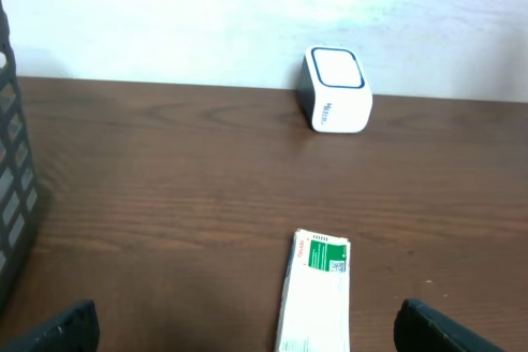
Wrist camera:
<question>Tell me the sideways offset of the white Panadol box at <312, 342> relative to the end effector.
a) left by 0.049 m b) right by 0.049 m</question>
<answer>b)</answer>
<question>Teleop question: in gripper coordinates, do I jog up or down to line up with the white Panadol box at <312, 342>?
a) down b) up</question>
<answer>a)</answer>
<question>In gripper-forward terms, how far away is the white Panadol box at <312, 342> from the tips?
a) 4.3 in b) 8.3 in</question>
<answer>a)</answer>
